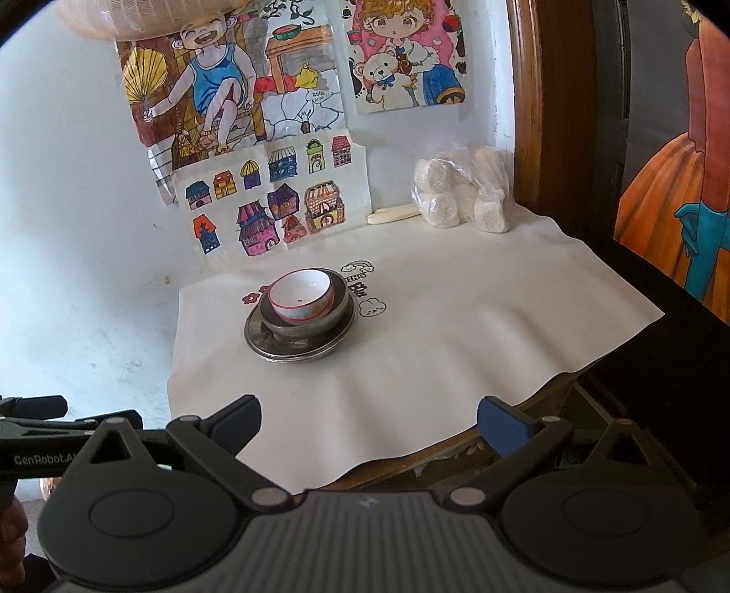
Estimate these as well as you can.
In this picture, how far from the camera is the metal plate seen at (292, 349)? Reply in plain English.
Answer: Roughly 17.3 inches.
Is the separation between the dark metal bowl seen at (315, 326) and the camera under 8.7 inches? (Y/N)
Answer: N
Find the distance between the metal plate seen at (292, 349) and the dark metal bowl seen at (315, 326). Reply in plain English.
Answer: Approximately 1.8 inches.
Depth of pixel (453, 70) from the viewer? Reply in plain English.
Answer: The camera is 23.0 inches from pixel (453, 70).
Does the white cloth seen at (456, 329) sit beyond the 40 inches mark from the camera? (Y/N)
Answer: N
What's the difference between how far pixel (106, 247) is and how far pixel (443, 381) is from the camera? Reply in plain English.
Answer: That's about 5.4 inches.
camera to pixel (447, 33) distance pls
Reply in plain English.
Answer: I'd estimate 20.6 inches.
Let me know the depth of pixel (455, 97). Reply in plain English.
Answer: It's roughly 24.7 inches from the lens.
